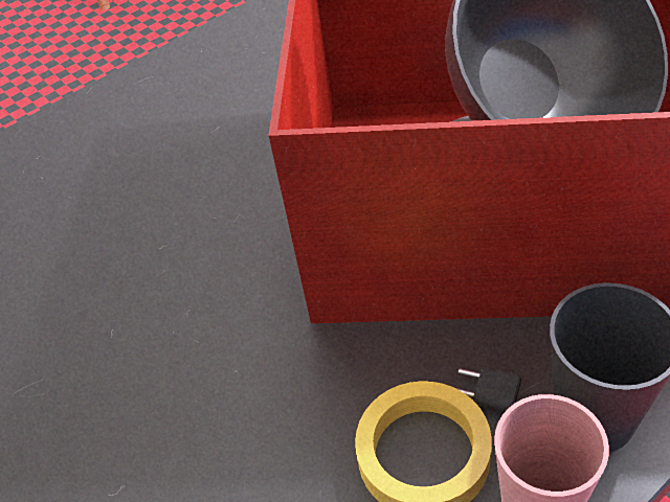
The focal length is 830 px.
Camera distance of the bowl near 555,58?
[A] 73 cm
[B] 27 cm
[C] 45 cm
Answer: A
Camera distance of the charger near 493,388?
[A] 121 cm
[B] 406 cm
[C] 66 cm
[D] 221 cm
Answer: C
Camera distance of the cup near 613,354?
[A] 100 cm
[B] 63 cm
[C] 40 cm
Answer: B
Camera distance of the spot at pixel 509,307?
[A] 71 cm
[B] 38 cm
[C] 131 cm
[D] 21 cm
Answer: A
